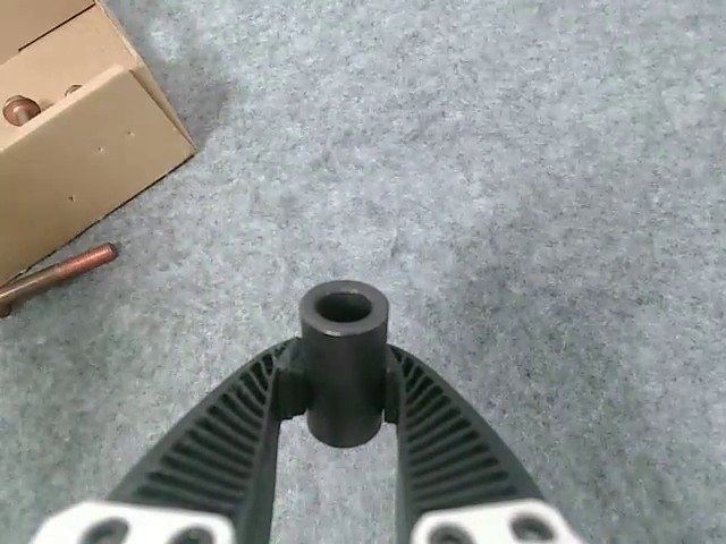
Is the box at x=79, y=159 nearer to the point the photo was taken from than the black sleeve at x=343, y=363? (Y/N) N.
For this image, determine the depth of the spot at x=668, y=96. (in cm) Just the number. 25.7
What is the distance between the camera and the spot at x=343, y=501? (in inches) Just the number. 8.2
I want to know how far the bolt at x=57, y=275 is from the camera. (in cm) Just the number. 27.2
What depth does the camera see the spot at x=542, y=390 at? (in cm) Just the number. 21.2
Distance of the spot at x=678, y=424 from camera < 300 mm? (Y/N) Y.
